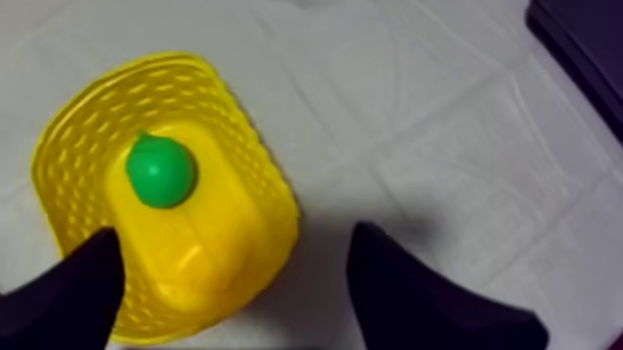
[INFO] the pear width (real): 67 millimetres
[INFO] the pear camera distance: 388 millimetres
[INFO] line length the yellow basket at pixel [85, 130] to the pear at pixel [162, 171]: 81 millimetres
